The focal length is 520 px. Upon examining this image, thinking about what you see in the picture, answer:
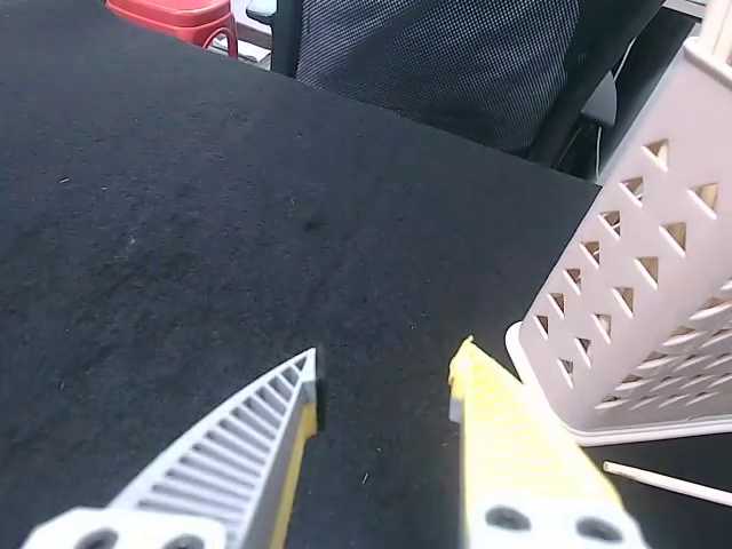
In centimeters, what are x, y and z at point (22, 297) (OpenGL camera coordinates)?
(-15.2, -1.4, -23.8)

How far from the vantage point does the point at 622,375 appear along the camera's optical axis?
7.58 inches

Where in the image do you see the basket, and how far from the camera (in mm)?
(641, 297), 178 mm

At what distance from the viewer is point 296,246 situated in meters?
0.30

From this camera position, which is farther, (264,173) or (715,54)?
(264,173)

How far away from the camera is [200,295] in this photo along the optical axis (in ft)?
0.85

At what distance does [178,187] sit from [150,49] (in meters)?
0.18

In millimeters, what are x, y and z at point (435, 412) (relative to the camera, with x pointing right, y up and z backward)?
(37, -65, -236)

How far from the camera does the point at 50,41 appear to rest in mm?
409

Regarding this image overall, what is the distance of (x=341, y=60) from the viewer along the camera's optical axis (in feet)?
2.11

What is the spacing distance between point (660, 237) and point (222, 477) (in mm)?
154

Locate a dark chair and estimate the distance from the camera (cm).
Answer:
[458,56], 59.3 cm

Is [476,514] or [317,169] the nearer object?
[476,514]

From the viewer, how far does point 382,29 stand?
1.942 ft

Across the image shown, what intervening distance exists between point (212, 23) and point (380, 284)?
146.1 centimetres

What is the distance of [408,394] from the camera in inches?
9.46

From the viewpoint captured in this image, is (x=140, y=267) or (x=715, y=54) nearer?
(x=715, y=54)

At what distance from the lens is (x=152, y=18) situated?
1.39m

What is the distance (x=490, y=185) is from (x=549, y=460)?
312 millimetres
